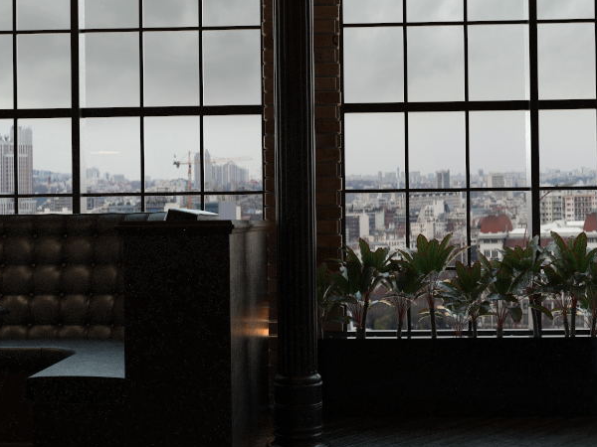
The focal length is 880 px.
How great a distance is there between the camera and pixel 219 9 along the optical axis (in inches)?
226

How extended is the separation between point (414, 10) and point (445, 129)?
0.80 meters

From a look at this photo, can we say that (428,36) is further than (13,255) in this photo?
Yes

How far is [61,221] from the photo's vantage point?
5211 millimetres

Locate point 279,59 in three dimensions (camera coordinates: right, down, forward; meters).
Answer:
(-0.10, -0.82, 4.41)

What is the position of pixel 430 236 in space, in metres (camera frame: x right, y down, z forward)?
(0.85, 0.09, 5.67)

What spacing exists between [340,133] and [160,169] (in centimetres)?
119

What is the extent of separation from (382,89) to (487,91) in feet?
2.20

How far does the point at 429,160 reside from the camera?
5673mm

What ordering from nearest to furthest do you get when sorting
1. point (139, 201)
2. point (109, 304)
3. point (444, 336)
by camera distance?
point (109, 304) → point (444, 336) → point (139, 201)

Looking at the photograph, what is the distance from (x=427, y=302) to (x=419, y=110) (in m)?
1.24

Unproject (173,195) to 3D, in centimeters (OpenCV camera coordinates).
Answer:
(-81, -18, 573)

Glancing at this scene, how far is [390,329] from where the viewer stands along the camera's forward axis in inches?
224

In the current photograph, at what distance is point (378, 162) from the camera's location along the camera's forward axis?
224 inches

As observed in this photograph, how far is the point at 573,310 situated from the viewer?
5.21 meters

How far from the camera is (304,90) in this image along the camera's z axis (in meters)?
4.39

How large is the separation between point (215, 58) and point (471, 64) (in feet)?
5.43

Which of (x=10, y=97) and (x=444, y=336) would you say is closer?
(x=444, y=336)

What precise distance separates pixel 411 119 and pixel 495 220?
84cm

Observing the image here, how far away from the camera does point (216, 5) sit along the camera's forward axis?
573 cm

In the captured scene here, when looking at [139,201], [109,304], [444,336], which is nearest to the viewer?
[109,304]

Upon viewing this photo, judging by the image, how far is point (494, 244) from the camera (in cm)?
566
